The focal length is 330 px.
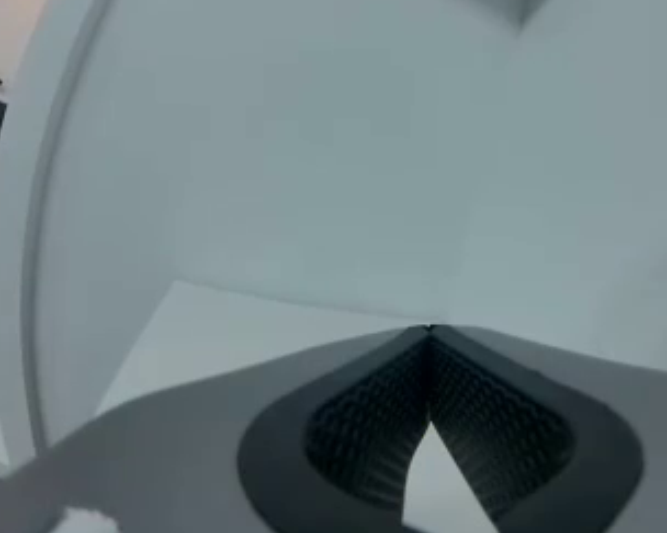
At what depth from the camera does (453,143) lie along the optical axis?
706 mm

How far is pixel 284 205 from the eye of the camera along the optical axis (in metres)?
0.703

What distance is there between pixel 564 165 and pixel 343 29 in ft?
1.774

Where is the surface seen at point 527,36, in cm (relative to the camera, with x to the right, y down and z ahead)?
(46.8, -57.4, 59.6)

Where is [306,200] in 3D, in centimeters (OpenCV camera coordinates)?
(-6.0, -13.5, 70.6)

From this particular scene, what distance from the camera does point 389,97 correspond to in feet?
2.137

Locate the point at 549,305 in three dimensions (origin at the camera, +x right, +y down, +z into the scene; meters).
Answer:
(0.370, 0.089, 0.514)

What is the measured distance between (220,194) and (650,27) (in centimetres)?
87.7

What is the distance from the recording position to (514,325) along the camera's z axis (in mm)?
594

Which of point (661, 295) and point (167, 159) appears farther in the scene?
point (167, 159)

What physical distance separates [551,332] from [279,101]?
2.231 feet

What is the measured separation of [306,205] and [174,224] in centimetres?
27.1

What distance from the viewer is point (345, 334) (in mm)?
713

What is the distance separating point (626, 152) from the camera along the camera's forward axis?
0.360m

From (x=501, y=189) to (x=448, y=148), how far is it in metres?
0.162

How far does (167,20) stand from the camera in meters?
0.546

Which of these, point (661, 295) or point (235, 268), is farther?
point (235, 268)

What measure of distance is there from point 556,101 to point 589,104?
9.1 centimetres

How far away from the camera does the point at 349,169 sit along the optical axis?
69.5 cm

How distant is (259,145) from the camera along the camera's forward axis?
65.5 cm

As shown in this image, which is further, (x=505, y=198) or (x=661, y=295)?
(x=505, y=198)
